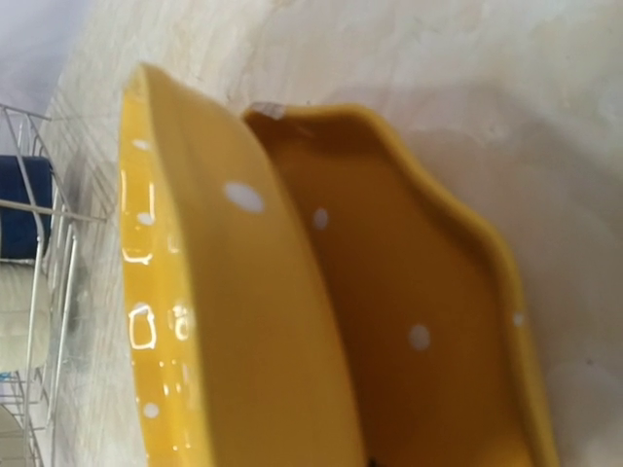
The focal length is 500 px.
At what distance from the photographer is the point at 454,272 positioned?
0.124 metres

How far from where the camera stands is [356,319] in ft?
0.480

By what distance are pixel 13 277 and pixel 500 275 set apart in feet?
1.258

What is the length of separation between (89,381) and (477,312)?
0.367 metres

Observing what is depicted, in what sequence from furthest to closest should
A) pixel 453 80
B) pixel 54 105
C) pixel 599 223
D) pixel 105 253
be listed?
1. pixel 54 105
2. pixel 105 253
3. pixel 453 80
4. pixel 599 223

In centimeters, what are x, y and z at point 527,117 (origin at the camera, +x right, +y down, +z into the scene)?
(5.5, -2.9, 11.6)

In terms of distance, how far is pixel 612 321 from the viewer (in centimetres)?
10.0

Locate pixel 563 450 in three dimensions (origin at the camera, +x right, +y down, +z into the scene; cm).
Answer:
(6.3, 5.3, 10.7)

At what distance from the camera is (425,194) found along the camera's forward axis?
0.126 metres

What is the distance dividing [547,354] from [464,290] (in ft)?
0.085

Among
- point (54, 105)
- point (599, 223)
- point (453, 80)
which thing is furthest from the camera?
point (54, 105)

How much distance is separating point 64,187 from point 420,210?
40.8cm

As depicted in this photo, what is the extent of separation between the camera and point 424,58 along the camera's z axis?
0.139 metres

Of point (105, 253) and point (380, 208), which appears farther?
point (105, 253)

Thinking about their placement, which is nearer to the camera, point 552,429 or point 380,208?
point 552,429

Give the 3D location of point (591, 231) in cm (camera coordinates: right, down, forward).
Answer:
(6.5, -0.1, 10.4)

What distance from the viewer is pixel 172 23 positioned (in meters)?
0.267

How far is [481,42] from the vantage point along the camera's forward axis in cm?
12.5

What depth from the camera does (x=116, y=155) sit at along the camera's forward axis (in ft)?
1.088

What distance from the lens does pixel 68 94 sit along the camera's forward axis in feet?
1.456

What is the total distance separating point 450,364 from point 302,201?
0.070 metres

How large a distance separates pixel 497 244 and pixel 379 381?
2.13 inches

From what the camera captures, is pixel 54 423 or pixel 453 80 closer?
pixel 453 80
